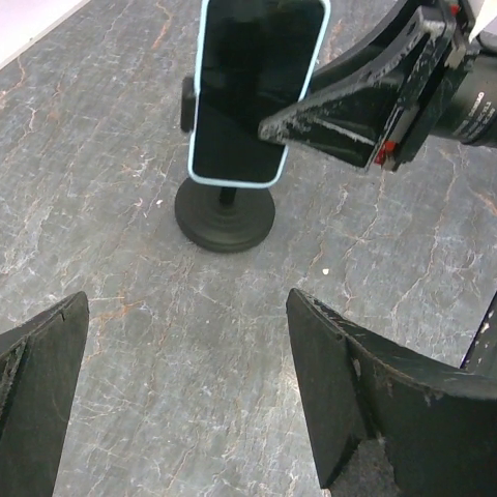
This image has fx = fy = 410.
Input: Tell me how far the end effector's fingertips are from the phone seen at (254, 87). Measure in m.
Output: 0.186 metres.
